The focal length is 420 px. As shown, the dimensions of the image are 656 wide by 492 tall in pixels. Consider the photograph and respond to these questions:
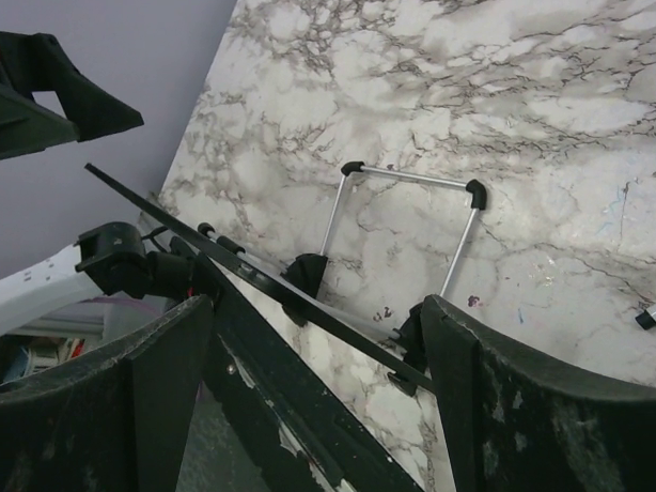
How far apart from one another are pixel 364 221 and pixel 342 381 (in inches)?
5.92

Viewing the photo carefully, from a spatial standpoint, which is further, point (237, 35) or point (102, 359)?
point (237, 35)

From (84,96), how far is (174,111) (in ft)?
1.381

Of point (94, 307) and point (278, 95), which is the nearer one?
point (278, 95)

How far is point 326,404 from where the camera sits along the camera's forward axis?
38.9cm

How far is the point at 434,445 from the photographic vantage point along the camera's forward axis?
30.6 cm

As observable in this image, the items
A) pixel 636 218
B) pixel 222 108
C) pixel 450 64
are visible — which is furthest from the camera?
pixel 222 108

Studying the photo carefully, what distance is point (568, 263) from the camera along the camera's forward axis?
269 mm

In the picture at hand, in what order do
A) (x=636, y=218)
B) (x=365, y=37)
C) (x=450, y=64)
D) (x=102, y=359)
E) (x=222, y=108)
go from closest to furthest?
(x=102, y=359)
(x=636, y=218)
(x=450, y=64)
(x=365, y=37)
(x=222, y=108)

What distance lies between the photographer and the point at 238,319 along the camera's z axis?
1.706 ft

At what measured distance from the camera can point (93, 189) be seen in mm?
767

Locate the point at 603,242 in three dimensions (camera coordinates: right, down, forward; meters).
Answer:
(0.172, -0.002, 0.257)

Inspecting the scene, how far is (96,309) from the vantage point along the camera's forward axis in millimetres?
851

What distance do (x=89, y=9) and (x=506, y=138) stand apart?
27.07 inches

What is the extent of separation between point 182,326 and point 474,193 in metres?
0.260

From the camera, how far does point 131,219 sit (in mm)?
830

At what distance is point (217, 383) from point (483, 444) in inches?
19.02

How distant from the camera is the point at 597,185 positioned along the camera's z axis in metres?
0.267

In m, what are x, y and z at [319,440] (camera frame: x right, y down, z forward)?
(-0.007, 0.179, 0.385)

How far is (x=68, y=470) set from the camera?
2.73 inches

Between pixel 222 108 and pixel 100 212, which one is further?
pixel 100 212

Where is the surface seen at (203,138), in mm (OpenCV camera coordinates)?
(-211, -182, 710)

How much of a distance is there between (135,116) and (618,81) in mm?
396
